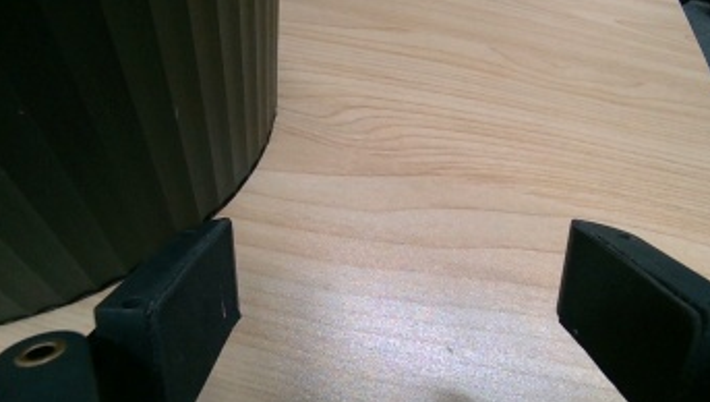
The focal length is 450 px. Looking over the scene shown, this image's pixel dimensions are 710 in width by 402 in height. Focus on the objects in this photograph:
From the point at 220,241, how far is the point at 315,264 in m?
0.058

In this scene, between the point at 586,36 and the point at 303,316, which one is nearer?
the point at 303,316

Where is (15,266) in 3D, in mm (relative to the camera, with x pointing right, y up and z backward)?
(-78, -15, -102)

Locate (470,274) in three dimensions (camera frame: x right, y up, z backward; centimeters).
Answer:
(3.7, -2.4, -14.2)

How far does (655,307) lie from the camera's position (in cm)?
6.5

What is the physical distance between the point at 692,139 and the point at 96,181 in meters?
0.229

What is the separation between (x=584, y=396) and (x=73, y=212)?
0.138 meters

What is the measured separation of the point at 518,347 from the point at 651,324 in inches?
2.62

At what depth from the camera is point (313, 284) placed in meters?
0.135

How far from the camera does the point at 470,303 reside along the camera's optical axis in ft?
0.445

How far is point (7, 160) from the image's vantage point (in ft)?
0.274

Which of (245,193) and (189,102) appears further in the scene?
(245,193)

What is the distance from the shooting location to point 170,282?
0.218ft

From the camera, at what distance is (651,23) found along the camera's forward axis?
0.860ft

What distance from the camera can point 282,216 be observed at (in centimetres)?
14.9

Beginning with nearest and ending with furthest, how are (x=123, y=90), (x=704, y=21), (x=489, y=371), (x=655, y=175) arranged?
1. (x=123, y=90)
2. (x=489, y=371)
3. (x=655, y=175)
4. (x=704, y=21)

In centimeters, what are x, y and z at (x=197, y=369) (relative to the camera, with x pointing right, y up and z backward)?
(-2.6, -2.7, -7.2)

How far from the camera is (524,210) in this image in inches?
6.36

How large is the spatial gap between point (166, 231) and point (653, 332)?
0.118 metres

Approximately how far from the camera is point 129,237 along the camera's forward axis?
4.67 inches

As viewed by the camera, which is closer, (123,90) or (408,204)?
(123,90)

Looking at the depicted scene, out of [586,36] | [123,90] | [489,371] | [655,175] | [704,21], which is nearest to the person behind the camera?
[123,90]
